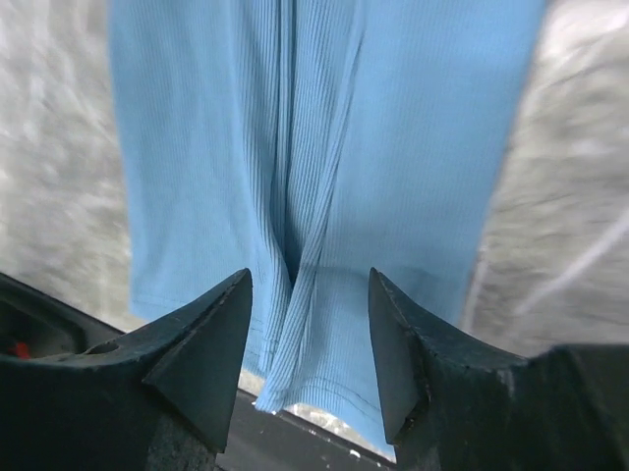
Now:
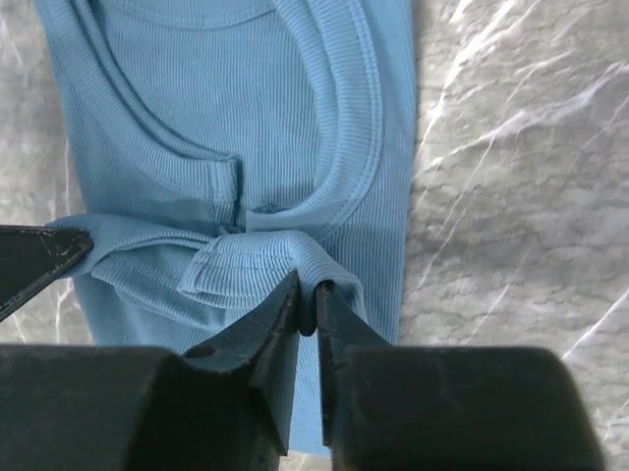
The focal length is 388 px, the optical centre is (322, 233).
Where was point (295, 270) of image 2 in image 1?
moved
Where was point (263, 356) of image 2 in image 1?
on the gripper
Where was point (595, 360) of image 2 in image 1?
out of view
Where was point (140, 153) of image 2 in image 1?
out of view
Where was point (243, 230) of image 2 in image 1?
out of view
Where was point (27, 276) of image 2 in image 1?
moved
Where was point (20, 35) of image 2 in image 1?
out of view
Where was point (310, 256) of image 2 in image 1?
moved
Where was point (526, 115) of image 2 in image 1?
out of view
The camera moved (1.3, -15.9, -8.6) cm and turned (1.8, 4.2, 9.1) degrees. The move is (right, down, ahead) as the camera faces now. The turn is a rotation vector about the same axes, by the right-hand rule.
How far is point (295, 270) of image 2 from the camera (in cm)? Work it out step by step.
Same point in image 1: it moved, so can't triangulate
Estimated depth ~ 14.9 cm
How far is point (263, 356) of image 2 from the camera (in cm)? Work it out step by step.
Same point in image 1: it moves with the camera, so can't triangulate
Estimated depth ~ 7.6 cm
